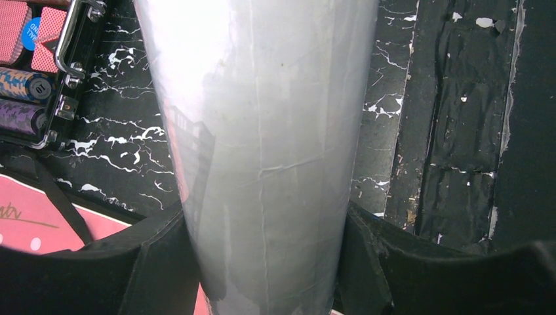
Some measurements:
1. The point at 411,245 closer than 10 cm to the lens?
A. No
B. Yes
B
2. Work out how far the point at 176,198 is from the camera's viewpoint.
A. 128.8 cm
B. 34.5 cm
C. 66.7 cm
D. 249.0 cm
B
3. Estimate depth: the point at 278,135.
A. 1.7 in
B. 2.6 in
B
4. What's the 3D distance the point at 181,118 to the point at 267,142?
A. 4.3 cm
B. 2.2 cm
B
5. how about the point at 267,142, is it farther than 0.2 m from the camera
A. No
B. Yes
A
